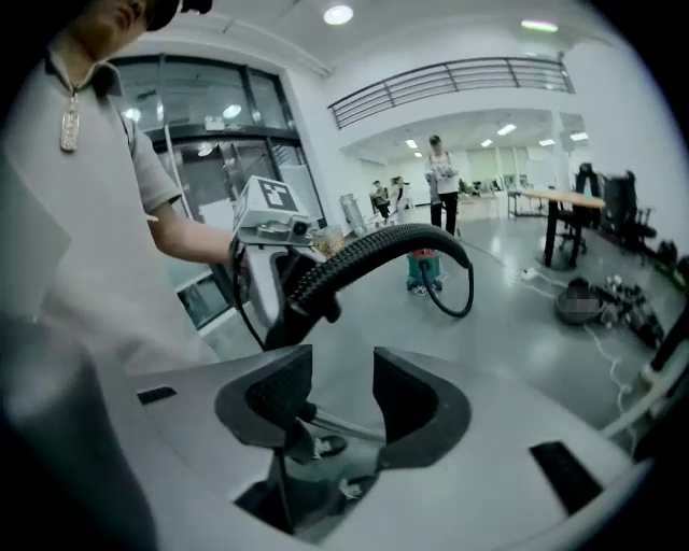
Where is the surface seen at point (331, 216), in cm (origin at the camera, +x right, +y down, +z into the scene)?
(-21.7, -123.1, 375.8)

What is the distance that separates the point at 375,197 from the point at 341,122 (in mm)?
2684

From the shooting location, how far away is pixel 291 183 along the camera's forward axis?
3.051 m

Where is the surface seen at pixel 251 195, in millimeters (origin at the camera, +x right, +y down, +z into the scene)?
(-101, -83, 163)

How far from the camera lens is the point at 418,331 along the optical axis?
108.9cm

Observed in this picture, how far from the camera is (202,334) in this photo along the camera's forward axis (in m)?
1.694

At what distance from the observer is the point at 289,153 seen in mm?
3040

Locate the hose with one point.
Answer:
(376, 250)

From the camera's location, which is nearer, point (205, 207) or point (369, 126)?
point (205, 207)

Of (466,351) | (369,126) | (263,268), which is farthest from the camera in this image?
(369,126)

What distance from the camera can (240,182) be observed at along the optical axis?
7.037 ft

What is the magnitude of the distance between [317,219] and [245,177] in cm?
186.2

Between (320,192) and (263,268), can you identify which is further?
(320,192)

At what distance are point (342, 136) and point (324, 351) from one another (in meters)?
4.910

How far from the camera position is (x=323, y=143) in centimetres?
331.9

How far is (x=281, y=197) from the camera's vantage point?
0.197 meters

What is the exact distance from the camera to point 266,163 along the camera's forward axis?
249.4 centimetres

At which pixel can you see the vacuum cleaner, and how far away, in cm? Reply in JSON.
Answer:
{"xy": [422, 269], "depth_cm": 137.3}

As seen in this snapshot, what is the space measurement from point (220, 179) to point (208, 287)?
156.7 cm
